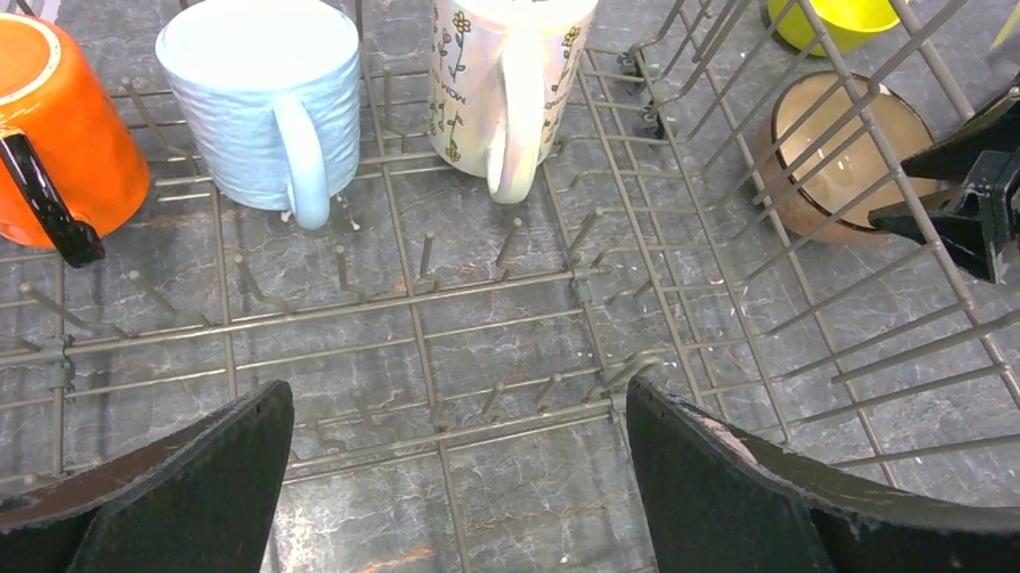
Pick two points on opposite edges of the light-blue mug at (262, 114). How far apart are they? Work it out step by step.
Actual size ≈ 8.8 cm
Edge pixels: (185, 114), (358, 114)
Size in pixels = 358 − 185 = 173 px
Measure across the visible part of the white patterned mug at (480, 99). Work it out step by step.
Actual size ≈ 8.0 cm
Edge pixels: (430, 98), (565, 102)
Size in pixels = √((565 − 430)² + (102 − 98)²) = 135 px
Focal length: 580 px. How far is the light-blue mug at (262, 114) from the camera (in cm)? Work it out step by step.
Distance from the camera = focal length × actual size ÷ size in pixels = 580 × 8.8 ÷ 173 = 29.5 cm
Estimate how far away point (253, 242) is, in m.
0.386
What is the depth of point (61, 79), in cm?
26.1
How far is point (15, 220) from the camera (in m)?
0.292
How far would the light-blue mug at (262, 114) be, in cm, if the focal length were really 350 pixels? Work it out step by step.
Distance from the camera = focal length × actual size ÷ size in pixels = 350 × 8.8 ÷ 173 = 17.8 cm
